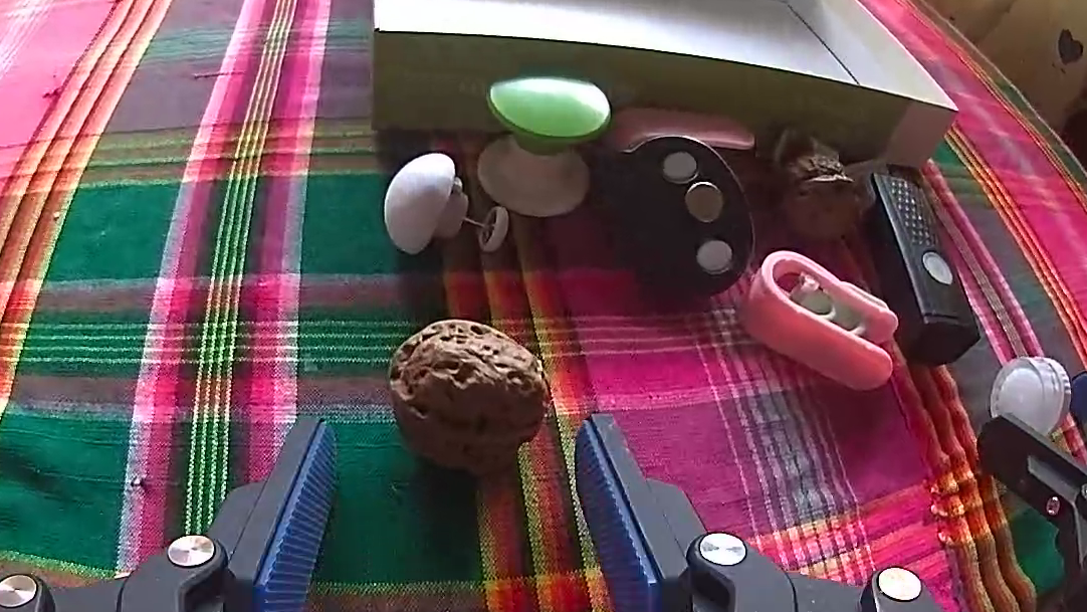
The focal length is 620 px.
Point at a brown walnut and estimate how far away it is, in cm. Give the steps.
Position in the image: (469, 407)
Edge pixels: (396, 351), (530, 440)
Apparent span = √((530 − 396)² + (440 − 351)²) = 161 px
Physical span ≈ 3.1 cm
Depth = focal length × physical span ÷ apparent span = 620 × 3.1 ÷ 161 = 11.9 cm
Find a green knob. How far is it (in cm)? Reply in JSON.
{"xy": [548, 114], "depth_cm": 15.6}
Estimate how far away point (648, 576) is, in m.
0.071
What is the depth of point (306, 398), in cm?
13.3
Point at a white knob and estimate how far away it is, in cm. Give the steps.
Position in the image: (417, 201)
Edge pixels: (444, 153), (446, 237)
Apparent span = √((446 − 444)² + (237 − 153)²) = 84 px
Physical span ≈ 2.0 cm
Depth = focal length × physical span ÷ apparent span = 620 × 2.0 ÷ 84 = 14.8 cm
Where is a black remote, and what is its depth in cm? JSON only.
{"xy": [917, 263], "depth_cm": 15.0}
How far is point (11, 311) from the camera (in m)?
0.138
